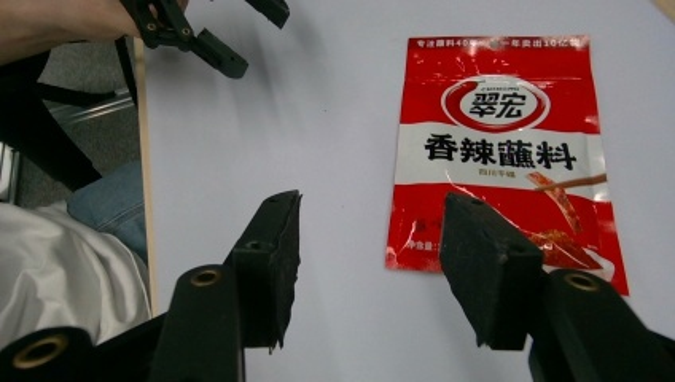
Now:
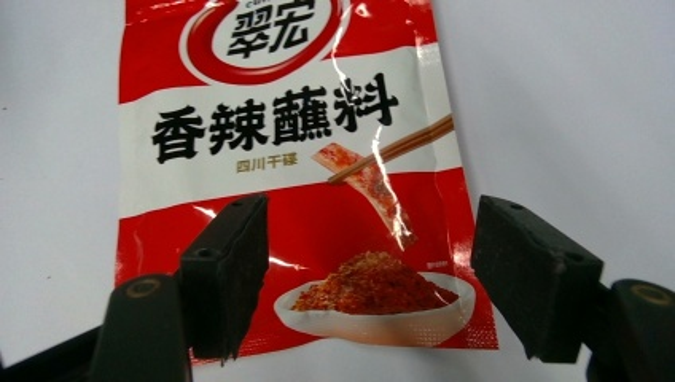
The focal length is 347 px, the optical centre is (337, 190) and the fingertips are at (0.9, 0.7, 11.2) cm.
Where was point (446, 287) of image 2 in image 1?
[597, 260]
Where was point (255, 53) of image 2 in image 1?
[486, 116]
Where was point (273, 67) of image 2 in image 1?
[498, 125]
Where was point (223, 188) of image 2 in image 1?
[471, 180]
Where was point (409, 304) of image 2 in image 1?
[574, 264]
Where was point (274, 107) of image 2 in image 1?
[499, 146]
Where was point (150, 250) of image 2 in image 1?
[418, 203]
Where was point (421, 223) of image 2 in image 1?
[585, 223]
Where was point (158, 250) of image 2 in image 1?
[424, 204]
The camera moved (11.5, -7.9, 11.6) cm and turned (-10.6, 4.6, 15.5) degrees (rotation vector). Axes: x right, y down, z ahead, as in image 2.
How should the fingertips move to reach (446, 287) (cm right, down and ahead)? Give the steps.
In image 1: (597, 260)
Lens distortion: small
Corrected for the turn = (597, 260) rotated by (10.6, -4.6, -15.5) degrees = (556, 130)
Shift in y = 130 - 287 = -157 px
Pixels from centre = 130 - 190 = -60 px
Depth = (focal length × move down - pixels from centre × move ahead) / shift = (347 × (-7.9) - (-60) × 11.6) / (-157) = (-2741.3 - (-696)) / (-157) = -2045.3 / (-157) = 13.0 cm
Right of the camera = (x - centre x) × depth / focal length = (446 - 337) × 13.0 / 347 = 4.1 cm
Down from the camera = (y - centre y) × depth / focal length = (287 - 190) × 13.0 / 347 = 3.6 cm
Offset = (right, down, depth) - fingertips = (4.1, 3.6, 13.0) - (0.9, 0.7, 11.2) = (3.2, 2.9, 1.8) cm
Between the fingers? no
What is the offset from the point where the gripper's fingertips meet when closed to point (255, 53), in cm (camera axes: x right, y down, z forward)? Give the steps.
In image 1: (486, 116)
Lens distortion: small
Corrected for the turn = (486, 116) rotated by (10.6, -4.6, -15.5) degrees = (429, 13)
Shift in x = 429 - 255 = 174 px
Pixels from centre = 429 - 337 = 92 px
Depth = (focal length × move right - pixels from centre × move ahead) / shift = (347 × 11.5 - 92 × 11.6) / 174 = (3990.5 - 1067.2) / 174 = 2923.3 / 174 = 16.8 cm
Right of the camera = (x - centre x) × depth / focal length = (255 - 337) × 16.8 / 347 = -4.0 cm
Down from the camera = (y - centre y) × depth / focal length = (53 - 190) × 16.8 / 347 = -6.6 cm
Offset = (right, down, depth) - fingertips = (-4.0, -6.6, 16.8) - (0.9, 0.7, 11.2) = (-4.9, -7.3, 5.6) cm
Between the fingers? no
